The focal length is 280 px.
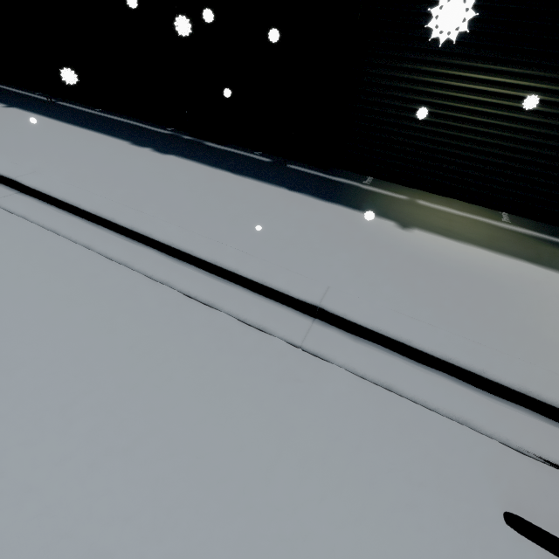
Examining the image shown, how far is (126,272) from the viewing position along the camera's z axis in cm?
335

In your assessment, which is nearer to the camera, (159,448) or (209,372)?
(159,448)

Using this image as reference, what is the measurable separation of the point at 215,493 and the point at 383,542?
1.12 m

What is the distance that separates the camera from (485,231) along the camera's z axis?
458cm

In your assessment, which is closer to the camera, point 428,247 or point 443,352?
point 443,352

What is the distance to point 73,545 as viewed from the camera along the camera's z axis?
1616 mm

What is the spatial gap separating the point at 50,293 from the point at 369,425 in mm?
3451

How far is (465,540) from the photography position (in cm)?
181

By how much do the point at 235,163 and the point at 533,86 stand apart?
197 inches

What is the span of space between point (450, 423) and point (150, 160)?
20.1 ft

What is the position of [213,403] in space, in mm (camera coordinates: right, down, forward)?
(-545, 1028, 2309)

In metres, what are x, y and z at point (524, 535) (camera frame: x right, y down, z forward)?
(1.60, 1.67, 1.82)

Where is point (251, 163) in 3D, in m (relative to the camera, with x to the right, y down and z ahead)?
(-0.59, -2.42, 5.84)

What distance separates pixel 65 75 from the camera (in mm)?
2268

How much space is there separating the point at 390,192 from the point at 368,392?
13.8ft

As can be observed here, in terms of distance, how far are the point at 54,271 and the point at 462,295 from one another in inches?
188

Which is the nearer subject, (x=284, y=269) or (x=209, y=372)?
(x=209, y=372)

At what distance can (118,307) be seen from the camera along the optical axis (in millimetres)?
2949

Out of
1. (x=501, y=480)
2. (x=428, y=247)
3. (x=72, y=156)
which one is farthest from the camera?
(x=72, y=156)

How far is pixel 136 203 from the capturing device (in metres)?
4.09

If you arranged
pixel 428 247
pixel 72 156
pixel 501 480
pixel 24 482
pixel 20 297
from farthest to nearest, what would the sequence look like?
1. pixel 72 156
2. pixel 428 247
3. pixel 20 297
4. pixel 501 480
5. pixel 24 482

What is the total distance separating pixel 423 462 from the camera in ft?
7.00

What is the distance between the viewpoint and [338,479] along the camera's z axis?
1.99 meters
